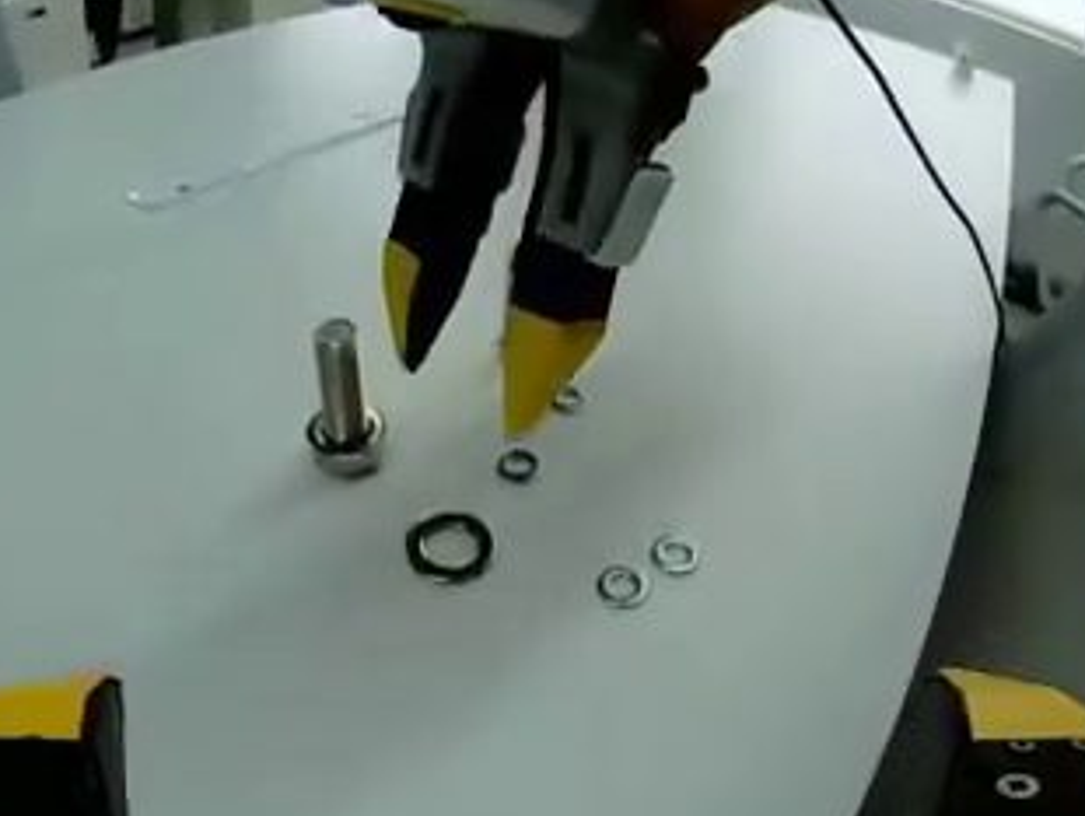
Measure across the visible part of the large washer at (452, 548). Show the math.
Real size ≈ 3.4 cm
Opposite edges: (404, 548), (491, 548)
Apparent size = 491 − 404 = 87 px
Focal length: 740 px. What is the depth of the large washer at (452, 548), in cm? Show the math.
Depth = focal length × real size / apparent size = 740 × 3.4 / 87 = 28.9 cm
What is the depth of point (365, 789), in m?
0.199
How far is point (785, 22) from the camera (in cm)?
164.6
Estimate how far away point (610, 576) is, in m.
0.275
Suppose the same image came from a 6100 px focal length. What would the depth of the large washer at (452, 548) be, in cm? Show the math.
Depth = focal length × real size / apparent size = 6100 × 3.4 / 87 = 238.4 cm
